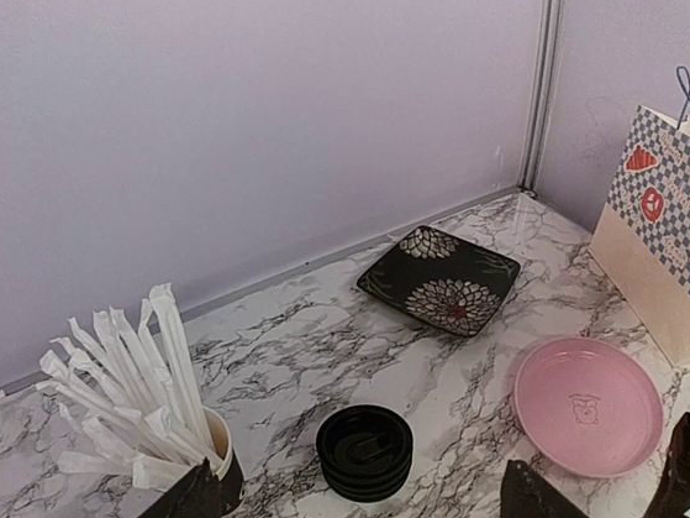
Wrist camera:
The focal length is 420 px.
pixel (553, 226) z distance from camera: 73.1 cm
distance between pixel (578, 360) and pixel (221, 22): 61.5 cm
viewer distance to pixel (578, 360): 47.4 cm
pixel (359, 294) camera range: 61.1 cm
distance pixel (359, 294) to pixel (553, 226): 41.3 cm
